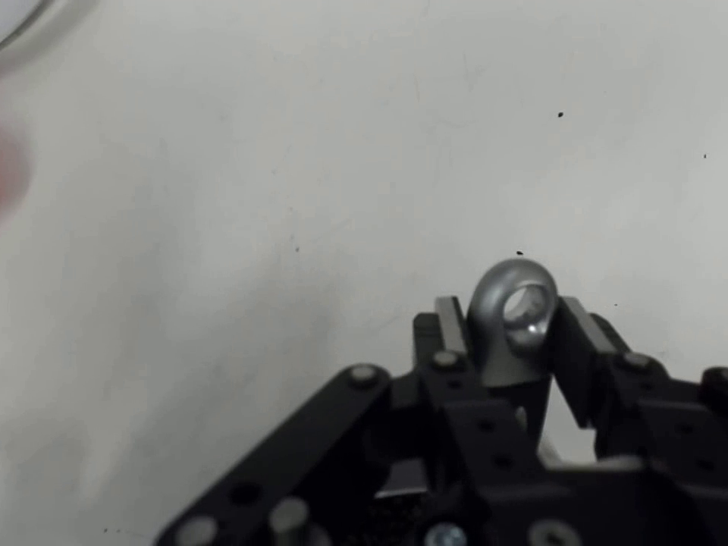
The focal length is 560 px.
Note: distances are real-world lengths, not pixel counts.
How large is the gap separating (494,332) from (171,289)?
0.684ft

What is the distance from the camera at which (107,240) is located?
30.6 centimetres

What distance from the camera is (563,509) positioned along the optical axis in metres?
0.08

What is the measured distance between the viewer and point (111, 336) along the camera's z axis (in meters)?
0.31

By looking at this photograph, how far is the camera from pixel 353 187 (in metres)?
0.31

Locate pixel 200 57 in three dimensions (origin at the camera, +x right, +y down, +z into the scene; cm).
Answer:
(-8.8, -11.7, 30.8)

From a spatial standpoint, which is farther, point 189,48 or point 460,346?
point 189,48

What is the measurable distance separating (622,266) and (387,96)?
0.545ft

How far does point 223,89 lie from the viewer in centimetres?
30.8

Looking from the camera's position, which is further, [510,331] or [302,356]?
[302,356]

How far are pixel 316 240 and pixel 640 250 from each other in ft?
0.61

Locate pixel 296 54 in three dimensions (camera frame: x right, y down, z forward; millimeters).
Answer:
(-37, -120, 309)

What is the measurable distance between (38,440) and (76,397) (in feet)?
0.10

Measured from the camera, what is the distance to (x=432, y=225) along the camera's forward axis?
1.019 ft

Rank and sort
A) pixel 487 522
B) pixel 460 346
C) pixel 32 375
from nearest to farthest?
pixel 487 522 < pixel 460 346 < pixel 32 375

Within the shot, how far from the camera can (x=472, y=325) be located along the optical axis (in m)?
0.16

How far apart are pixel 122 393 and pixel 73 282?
0.210 ft

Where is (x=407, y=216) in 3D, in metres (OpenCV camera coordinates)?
(0.025, -0.032, 0.310)

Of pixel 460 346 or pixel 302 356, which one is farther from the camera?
pixel 302 356

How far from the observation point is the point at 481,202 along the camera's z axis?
311 millimetres

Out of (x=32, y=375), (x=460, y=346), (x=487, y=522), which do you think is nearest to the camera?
(x=487, y=522)

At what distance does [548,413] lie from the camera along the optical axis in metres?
0.31

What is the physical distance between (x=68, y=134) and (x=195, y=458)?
0.18 meters
